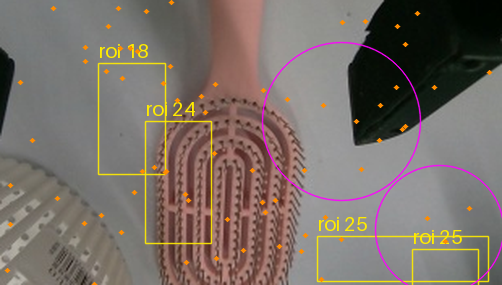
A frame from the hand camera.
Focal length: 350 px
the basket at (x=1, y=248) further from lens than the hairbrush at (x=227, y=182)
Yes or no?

No

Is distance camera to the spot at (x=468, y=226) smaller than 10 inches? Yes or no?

Yes

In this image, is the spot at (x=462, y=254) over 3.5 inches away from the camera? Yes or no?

Yes

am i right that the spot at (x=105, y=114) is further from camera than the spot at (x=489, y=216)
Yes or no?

No

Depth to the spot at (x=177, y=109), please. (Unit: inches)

6.9

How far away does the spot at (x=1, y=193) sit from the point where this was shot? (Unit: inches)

5.2

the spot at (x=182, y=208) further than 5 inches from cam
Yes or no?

Yes

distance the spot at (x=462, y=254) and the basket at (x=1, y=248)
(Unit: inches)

9.1

